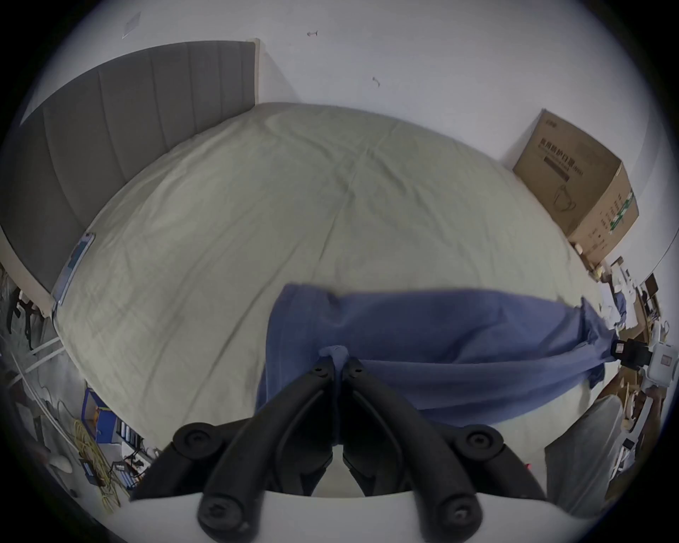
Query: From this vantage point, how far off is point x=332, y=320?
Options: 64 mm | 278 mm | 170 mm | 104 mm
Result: 170 mm
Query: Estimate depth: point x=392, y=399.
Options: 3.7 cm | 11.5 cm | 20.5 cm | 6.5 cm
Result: 6.5 cm
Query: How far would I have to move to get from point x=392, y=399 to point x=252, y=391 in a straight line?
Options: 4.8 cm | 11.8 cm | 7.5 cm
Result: 11.8 cm
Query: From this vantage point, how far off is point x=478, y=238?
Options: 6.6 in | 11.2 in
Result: 11.2 in
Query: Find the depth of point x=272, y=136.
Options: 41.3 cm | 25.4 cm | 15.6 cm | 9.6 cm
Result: 41.3 cm
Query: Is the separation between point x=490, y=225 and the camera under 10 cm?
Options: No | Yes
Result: No
